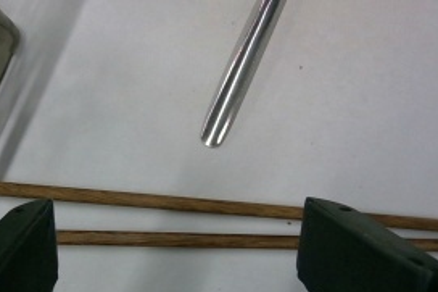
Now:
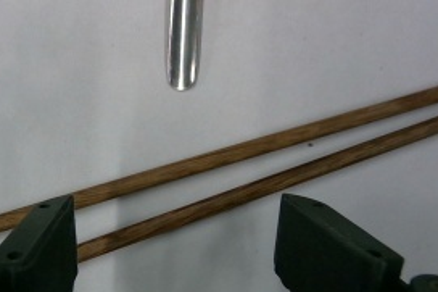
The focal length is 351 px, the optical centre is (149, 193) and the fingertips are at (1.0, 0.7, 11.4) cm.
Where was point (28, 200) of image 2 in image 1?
[61, 183]
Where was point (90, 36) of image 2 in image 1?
[157, 82]
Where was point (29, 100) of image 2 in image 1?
[92, 110]
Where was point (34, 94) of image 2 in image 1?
[98, 107]
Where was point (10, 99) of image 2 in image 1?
[79, 103]
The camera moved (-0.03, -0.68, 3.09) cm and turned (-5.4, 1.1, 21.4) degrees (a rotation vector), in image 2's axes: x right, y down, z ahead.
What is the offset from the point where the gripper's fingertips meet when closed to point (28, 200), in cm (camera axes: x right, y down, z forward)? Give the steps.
Match in image 1: (61, 183)
Lens distortion: small
With the camera's turn undone = (61, 183) rotated by (5.4, -1.1, -21.4) degrees = (50, 185)
Shift in x = 50 − 28 = 22 px
Pixels from centre = 50 − 149 = -99 px
Depth = (focal length × move right − pixels from centre × move ahead) / shift = (351 × (-0.03) − (-99) × 3.09) / 22 = (-10.53 − (-305.91)) / 22 = 295.38 / 22 = 13.4 cm
Right of the camera = (x − centre x) × depth / focal length = (28 − 149) × 13.4 / 351 = -4.6 cm
Down from the camera = (y − centre y) × depth / focal length = (200 − 193) × 13.4 / 351 = 0.3 cm
Offset = (right, down, depth) − fingertips = (-4.6, 0.3, 13.4) − (1.0, 0.7, 11.4) = (-5.6, -0.4, 2.0) cm
Between the fingers? no
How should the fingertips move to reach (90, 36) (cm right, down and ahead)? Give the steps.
Match in image 1: (157, 82)
Lens distortion: small
With the camera's turn undone = (157, 82) rotated by (5.4, -1.1, -21.4) degrees = (102, 51)
Shift in y = 51 − 36 = 15 px
Pixels from centre = 51 − 193 = -142 px
Depth = (focal length × move down − pixels from centre × move ahead) / shift = (351 × (-0.68) − (-142) × 3.09) / 15 = (-238.68 − (-438.78)) / 15 = 200.1 / 15 = 13.3 cm
Right of the camera = (x − centre x) × depth / focal length = (90 − 149) × 13.3 / 351 = -2.2 cm
Down from the camera = (y − centre y) × depth / focal length = (36 − 193) × 13.3 / 351 = -5.9 cm
Offset = (right, down, depth) − fingertips = (-2.2, -5.9, 13.3) − (1.0, 0.7, 11.4) = (-3.2, -6.6, 1.9) cm
Between the fingers? no
